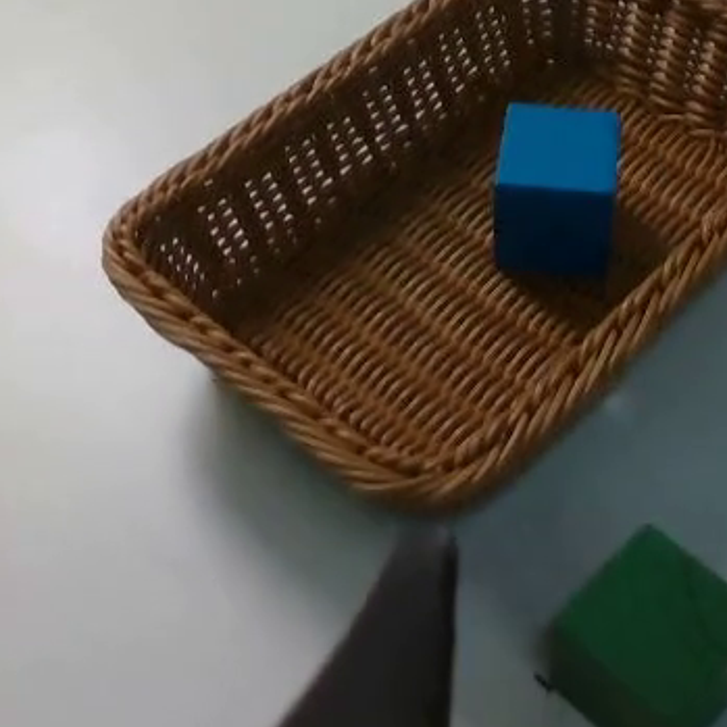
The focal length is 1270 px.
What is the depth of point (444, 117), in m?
0.613
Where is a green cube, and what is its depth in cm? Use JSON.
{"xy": [657, 640], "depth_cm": 40.0}
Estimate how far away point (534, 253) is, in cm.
54.3
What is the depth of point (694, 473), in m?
0.498
